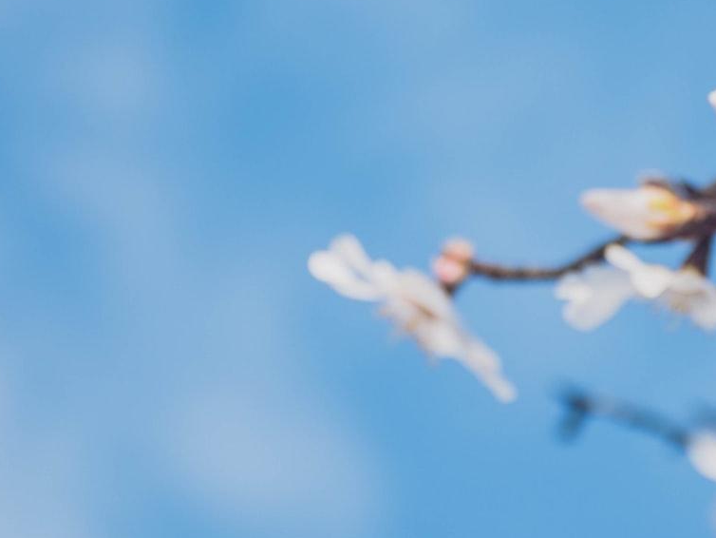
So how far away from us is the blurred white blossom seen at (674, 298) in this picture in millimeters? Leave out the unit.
279

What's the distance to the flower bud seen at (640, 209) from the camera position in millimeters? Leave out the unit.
259

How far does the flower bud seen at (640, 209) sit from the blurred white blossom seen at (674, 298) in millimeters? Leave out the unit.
26

